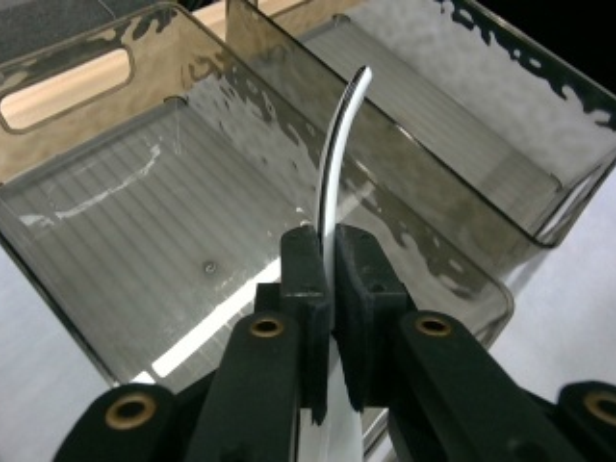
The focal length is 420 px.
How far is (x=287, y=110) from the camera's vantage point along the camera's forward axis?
23.6 centimetres

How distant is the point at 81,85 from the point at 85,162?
51mm

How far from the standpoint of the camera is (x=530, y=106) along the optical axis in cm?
33.4

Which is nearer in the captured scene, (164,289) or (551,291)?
(164,289)

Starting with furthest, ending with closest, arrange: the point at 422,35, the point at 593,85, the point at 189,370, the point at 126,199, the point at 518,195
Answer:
1. the point at 422,35
2. the point at 518,195
3. the point at 593,85
4. the point at 126,199
5. the point at 189,370

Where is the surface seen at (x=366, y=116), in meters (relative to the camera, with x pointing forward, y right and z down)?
(0.251, 0.035, -0.068)

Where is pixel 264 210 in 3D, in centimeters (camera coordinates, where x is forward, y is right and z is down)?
(28.1, -3.0, -1.4)

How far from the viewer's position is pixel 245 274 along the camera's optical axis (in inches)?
10.12

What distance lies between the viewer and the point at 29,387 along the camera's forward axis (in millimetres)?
205

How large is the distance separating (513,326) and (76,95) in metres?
0.315

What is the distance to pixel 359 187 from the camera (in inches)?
9.00

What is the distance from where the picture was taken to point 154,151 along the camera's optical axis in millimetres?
288

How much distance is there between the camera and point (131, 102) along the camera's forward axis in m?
0.287

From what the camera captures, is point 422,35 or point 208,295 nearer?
point 208,295

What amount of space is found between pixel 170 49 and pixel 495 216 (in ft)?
0.745

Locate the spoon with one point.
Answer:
[341, 135]

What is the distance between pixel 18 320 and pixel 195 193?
4.92 inches

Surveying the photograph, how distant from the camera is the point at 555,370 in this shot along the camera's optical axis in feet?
0.886
